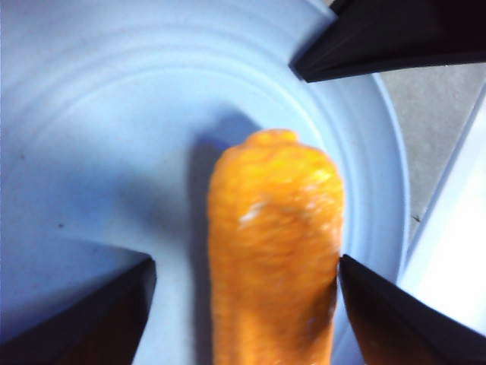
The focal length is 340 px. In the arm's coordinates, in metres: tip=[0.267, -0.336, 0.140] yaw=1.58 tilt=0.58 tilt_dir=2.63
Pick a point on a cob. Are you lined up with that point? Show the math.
Cob: at (275, 243)
Spot straight below the gripper: (251, 265)
Offset right in the image ≈ 0.002 m
Offset up in the image ≈ 0.009 m
Image right, in the arm's axes = (cos(yaw), sin(yaw)) = (cos(1.58), sin(1.58)) = (-0.009, 1.000)
Image up, in the arm's axes = (-sin(yaw), cos(yaw)) = (-1.000, -0.009)
Move = offset right * image right + offset up * image up = 0.002 * (-0.009, 1.000) + 0.009 * (-1.000, -0.009) = (-0.009, 0.002) m
New position = tip + move = (0.267, -0.336) + (-0.009, 0.002) = (0.258, -0.334) m
Length of the move = sqrt((-0.009)^2 + 0.002^2) = 0.009 m
Lined up (within 0.02 m)? 0.009 < 0.02, so yes
